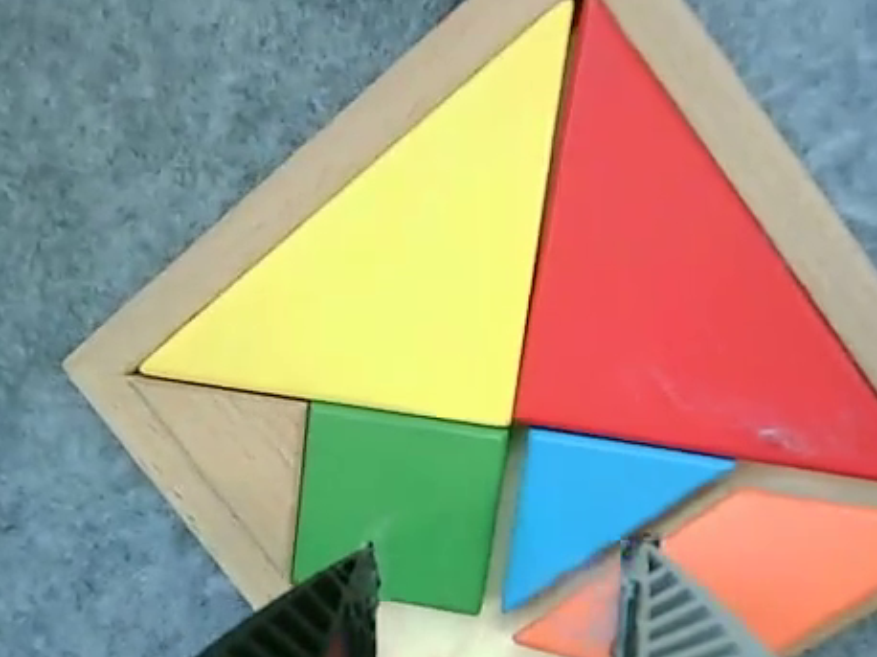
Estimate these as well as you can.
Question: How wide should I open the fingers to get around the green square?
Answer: 35 mm

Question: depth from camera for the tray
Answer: 157 mm

